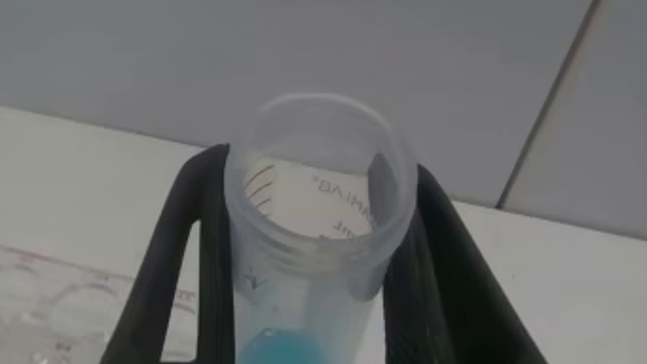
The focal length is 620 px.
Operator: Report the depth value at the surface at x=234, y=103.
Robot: about 0.410 m
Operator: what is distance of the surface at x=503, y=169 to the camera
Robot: about 0.414 m
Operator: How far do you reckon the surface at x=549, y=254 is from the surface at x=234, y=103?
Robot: about 0.225 m
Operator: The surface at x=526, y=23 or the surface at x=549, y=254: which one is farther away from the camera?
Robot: the surface at x=549, y=254
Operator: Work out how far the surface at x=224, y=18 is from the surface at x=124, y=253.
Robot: about 0.154 m
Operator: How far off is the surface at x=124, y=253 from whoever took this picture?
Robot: about 0.359 m
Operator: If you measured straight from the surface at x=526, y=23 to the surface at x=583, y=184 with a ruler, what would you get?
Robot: about 0.122 m
